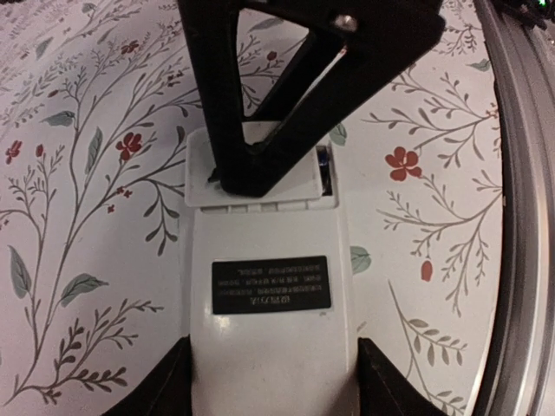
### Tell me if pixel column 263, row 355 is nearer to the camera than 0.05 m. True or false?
False.

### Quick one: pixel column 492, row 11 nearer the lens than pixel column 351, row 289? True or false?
False.

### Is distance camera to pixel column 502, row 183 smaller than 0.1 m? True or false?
False.

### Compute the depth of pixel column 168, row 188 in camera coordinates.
0.123 m.

